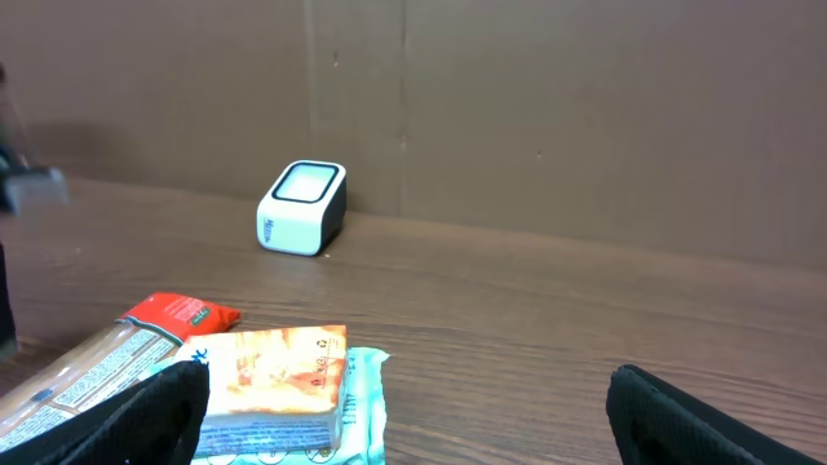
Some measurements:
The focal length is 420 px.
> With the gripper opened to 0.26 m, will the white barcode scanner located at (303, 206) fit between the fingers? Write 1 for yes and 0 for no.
1
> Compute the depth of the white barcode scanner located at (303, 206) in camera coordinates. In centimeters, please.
52.2 cm
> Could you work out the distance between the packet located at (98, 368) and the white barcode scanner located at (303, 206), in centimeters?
27.2 cm
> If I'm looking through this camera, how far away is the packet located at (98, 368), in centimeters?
30.3 cm
